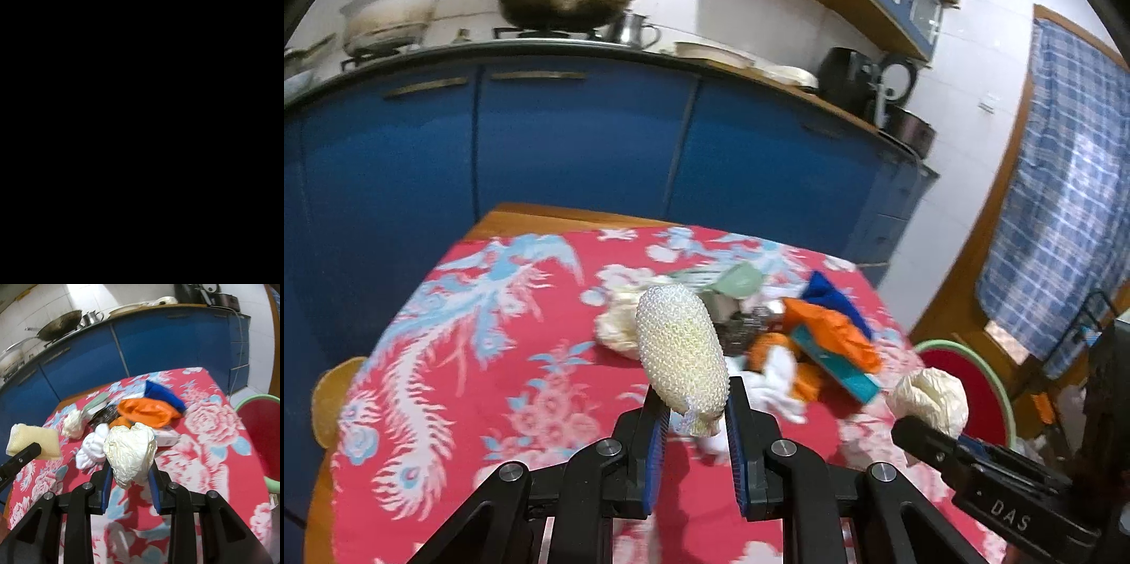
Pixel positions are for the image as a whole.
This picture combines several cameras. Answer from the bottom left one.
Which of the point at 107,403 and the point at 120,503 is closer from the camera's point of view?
the point at 120,503

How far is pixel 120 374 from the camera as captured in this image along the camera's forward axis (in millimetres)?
633

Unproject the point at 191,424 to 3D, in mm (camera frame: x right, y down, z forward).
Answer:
(91, 1, 221)

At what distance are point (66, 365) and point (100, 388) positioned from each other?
25.6cm

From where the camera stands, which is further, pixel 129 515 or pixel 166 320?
pixel 166 320

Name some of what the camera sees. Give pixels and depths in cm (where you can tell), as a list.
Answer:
- red basin [271, 439]
- crumpled cream paper ball [130, 450]: 9.1 cm

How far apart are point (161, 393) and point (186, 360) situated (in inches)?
24.38

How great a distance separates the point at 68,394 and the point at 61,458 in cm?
45.5

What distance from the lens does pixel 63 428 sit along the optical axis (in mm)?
259

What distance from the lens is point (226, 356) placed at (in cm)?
76.4

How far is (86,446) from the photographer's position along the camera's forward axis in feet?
0.635

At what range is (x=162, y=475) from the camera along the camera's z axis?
0.297 feet

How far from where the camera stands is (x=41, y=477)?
0.218 m

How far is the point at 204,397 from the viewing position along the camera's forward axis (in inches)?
10.38

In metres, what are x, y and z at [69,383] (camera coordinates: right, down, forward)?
(-0.344, -0.202, 0.560)

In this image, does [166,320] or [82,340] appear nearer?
[82,340]

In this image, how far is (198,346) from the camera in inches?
25.93

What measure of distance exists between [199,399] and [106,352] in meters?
0.486
